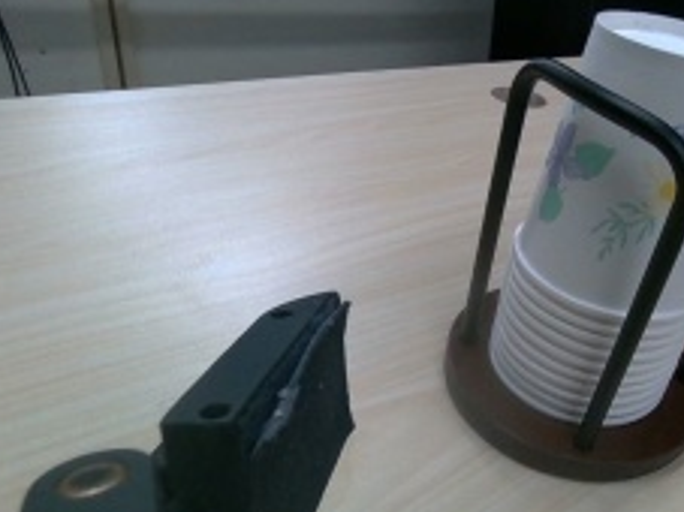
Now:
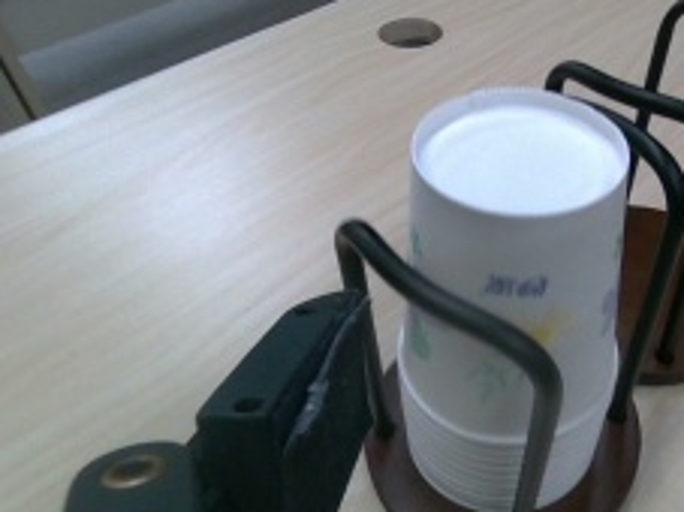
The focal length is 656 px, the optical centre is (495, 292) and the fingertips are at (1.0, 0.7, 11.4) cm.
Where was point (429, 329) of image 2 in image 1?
[568, 184]
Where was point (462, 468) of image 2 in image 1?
[552, 348]
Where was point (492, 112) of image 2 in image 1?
[652, 33]
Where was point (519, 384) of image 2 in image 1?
[640, 241]
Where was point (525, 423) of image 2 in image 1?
[633, 290]
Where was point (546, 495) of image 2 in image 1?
[618, 410]
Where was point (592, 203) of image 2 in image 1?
out of view
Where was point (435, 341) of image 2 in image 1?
[570, 196]
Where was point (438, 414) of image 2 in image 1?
[546, 279]
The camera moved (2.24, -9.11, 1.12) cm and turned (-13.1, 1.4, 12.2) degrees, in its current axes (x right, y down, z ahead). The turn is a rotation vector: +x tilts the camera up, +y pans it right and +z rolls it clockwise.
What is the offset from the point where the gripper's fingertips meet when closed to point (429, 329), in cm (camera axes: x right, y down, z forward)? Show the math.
In image 1: (568, 184)
Lens distortion: small
Corrected for the turn = (568, 184) rotated by (13.1, -1.4, -12.2) degrees = (514, 10)
Parallax in y = 10 - 329 = -319 px
Pixels from centre = 10 - 292 = -282 px
Depth = (focal length * move down - pixels from centre * move ahead) / parallax = (656 * (-9.11) - (-282) * 1.12) / (-319) = (-5976.16 - (-315.84)) / (-319) = -5660.32 / (-319) = 17.7 cm
Right of the camera = (x - centre x) * depth / focal length = (429 - 495) * 17.7 / 656 = -1.8 cm
Down from the camera = (y - centre y) * depth / focal length = (329 - 292) * 17.7 / 656 = 1.0 cm
From the fingertips = (right, down, depth) - fingertips = (-1.8, 1.0, 17.7) - (1.0, 0.7, 11.4) = (-2.8, 0.3, 6.3) cm
Between the fingers? no
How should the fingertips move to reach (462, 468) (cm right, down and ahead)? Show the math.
In image 1: (552, 348)
Lens distortion: small
Corrected for the turn = (552, 348) rotated by (13.1, -1.4, -12.2) degrees = (531, 187)
Parallax in y = 187 - 468 = -281 px
Pixels from centre = 187 - 292 = -105 px
Depth = (focal length * move down - pixels from centre * move ahead) / parallax = (656 * (-9.11) - (-105) * 1.12) / (-281) = (-5976.16 - (-117.6)) / (-281) = -5858.56 / (-281) = 20.8 cm
Right of the camera = (x - centre x) * depth / focal length = (462 - 495) * 20.8 / 656 = -1.0 cm
Down from the camera = (y - centre y) * depth / focal length = (468 - 292) * 20.8 / 656 = 5.6 cm
From the fingertips = (right, down, depth) - fingertips = (-1.0, 5.6, 20.8) - (1.0, 0.7, 11.4) = (-2.0, 4.9, 9.4) cm
Between the fingers? no
